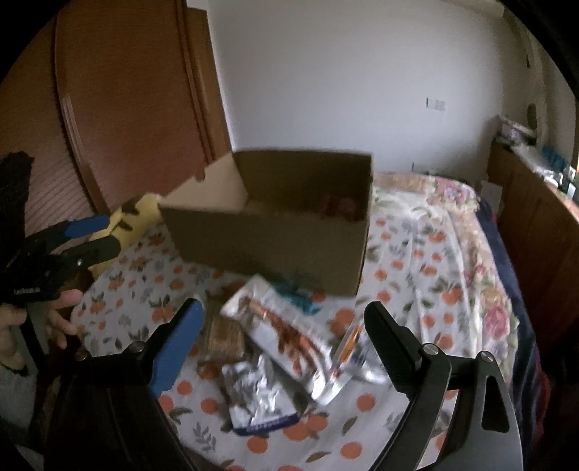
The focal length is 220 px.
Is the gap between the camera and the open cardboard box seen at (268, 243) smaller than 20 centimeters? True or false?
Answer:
False
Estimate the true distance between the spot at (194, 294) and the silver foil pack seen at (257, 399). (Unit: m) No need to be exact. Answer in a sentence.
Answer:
The spot at (194, 294) and the silver foil pack seen at (257, 399) sit about 0.20 meters from each other.
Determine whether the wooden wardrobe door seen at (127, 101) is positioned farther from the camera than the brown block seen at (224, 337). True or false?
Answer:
True
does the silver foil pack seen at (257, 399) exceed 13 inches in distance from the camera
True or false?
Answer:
False
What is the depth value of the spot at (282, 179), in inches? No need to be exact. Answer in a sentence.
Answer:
Seen from the camera, the spot at (282, 179) lies at a depth of 18 inches.
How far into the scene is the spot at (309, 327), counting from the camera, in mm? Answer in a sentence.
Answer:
In camera coordinates, the spot at (309, 327) has a depth of 244 millimeters.
